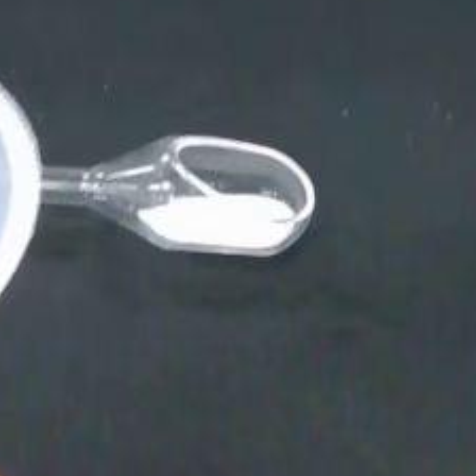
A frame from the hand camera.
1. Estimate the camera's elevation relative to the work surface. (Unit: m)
0.30 m.
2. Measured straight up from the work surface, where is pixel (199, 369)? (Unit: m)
0.00 m.
